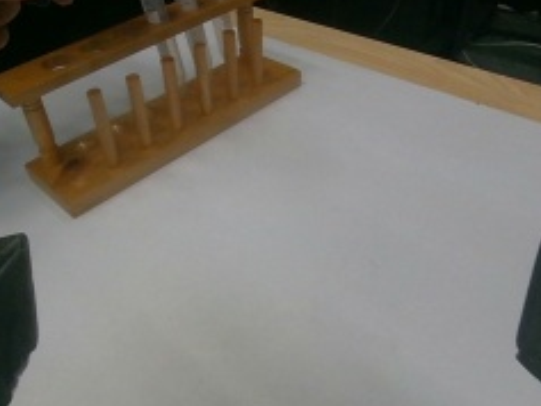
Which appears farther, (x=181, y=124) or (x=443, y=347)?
(x=181, y=124)

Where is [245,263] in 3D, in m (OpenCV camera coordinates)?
(-0.016, 0.037, 0.300)

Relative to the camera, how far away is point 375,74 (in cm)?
47.2

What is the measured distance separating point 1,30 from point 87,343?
22.8 cm

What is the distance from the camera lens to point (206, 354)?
0.25m

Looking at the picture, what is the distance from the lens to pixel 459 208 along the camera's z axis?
33.2cm

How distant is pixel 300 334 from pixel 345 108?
0.750 feet

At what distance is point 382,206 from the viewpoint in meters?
0.34

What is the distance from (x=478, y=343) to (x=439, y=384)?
0.03 m

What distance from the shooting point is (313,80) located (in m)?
0.47

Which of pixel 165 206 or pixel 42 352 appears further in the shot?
pixel 165 206

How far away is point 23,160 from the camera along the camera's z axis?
0.39 metres

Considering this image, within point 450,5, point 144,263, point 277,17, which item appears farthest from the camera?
point 450,5

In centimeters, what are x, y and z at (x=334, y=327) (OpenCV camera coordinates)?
(3.3, 6.6, 26.5)

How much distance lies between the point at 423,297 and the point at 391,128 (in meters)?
0.17

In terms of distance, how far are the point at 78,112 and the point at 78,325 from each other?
243 mm

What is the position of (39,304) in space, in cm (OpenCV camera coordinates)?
(-13.6, 6.0, 27.8)

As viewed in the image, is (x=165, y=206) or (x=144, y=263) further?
(x=165, y=206)

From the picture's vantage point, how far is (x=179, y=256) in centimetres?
30.5

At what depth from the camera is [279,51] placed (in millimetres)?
522

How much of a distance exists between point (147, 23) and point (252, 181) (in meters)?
0.14

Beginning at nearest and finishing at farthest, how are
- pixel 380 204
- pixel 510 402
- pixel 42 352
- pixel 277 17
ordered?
1. pixel 510 402
2. pixel 42 352
3. pixel 380 204
4. pixel 277 17

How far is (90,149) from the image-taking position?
0.37 meters
